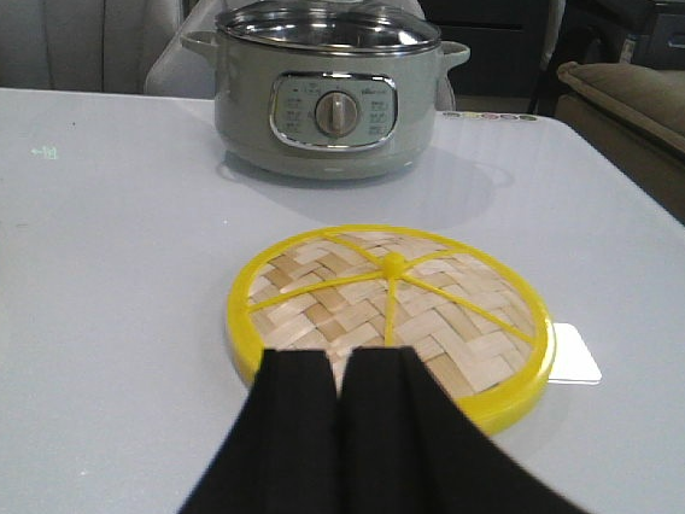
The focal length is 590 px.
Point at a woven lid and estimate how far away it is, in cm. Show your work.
Position in the image: (340, 288)
Edges: (234, 284), (553, 353)
Span in pixels = sqrt((553 - 234)^2 + (353 - 284)^2) = 326 px
Real span ≈ 21.1 cm
Depth = focal length * real span / span in pixels = 590 * 21.1 / 326 = 38.2 cm
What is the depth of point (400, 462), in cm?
8.6
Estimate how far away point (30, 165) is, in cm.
60.9
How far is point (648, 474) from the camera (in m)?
0.31
